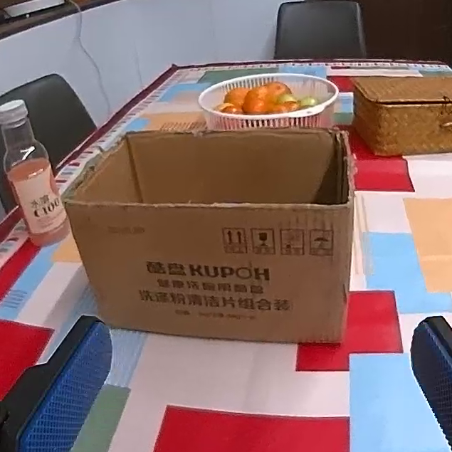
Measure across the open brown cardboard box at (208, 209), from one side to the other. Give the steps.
Physical span ≈ 20.9 cm
Edge pixels: (208, 338), (209, 130)
Span in pixels = √((209 − 208)² + (338 − 130)²) = 208 px
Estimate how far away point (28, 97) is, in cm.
100.6
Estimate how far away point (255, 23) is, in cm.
207.3
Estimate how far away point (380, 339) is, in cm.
38.5
